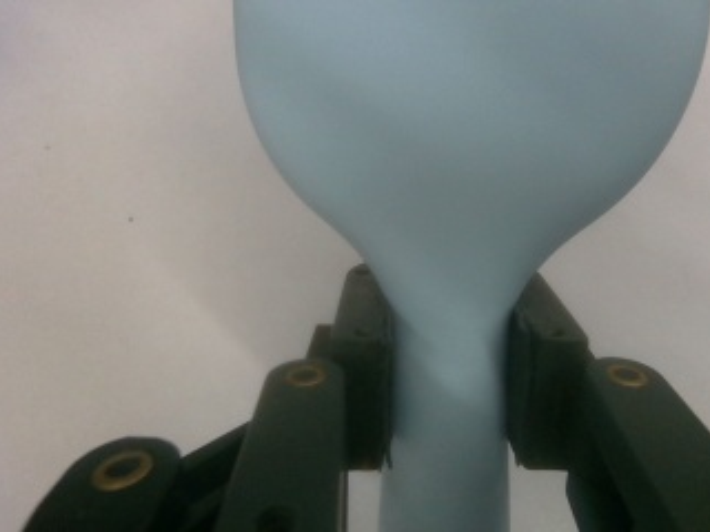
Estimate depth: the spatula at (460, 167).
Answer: I'd say 7.5 centimetres.
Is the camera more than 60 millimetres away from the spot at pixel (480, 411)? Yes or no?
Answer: yes
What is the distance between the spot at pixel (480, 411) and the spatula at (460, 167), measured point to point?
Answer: Around 4.2 centimetres, point to point.
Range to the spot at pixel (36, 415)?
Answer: Approximately 17.5 centimetres.
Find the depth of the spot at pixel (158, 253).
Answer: The spot at pixel (158, 253) sits about 19.2 centimetres away.
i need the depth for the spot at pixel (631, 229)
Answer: That's 18.4 centimetres.
